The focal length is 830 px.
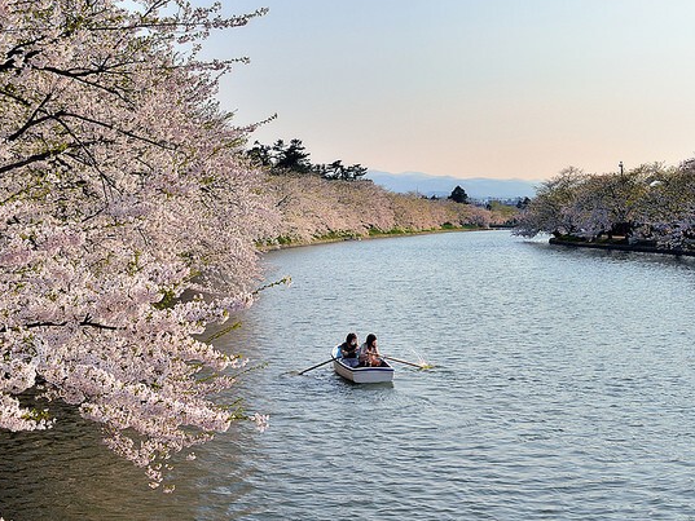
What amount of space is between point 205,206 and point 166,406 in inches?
837

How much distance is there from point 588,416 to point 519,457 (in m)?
4.01

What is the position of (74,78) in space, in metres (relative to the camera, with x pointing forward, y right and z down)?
(12.93, -4.26, -2.85)

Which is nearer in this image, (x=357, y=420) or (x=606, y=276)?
(x=357, y=420)

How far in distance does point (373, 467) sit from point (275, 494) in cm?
241

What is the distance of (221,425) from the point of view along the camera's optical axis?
30.9 feet

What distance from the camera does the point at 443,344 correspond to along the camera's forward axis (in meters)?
32.2

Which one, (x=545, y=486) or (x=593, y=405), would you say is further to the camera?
(x=593, y=405)

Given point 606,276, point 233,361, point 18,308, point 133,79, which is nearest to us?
point 18,308

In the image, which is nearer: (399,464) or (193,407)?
(193,407)

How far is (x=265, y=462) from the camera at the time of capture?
17.1 meters

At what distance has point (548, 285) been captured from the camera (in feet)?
189

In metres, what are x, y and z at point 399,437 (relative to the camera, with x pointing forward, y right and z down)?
(18.95, 1.18, 4.05)

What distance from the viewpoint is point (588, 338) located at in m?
33.4

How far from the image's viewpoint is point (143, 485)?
1538 centimetres

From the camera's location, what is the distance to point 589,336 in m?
33.7

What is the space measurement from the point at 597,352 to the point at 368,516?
18.1 m

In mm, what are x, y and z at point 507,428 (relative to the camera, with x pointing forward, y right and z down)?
(19453, 3745, 3931)

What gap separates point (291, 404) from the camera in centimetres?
2225

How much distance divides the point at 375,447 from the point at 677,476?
6.08m

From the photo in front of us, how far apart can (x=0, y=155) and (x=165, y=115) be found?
4857 millimetres

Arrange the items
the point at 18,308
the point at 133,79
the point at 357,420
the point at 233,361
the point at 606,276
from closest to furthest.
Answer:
the point at 18,308
the point at 233,361
the point at 133,79
the point at 357,420
the point at 606,276

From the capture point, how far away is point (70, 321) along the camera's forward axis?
836 cm
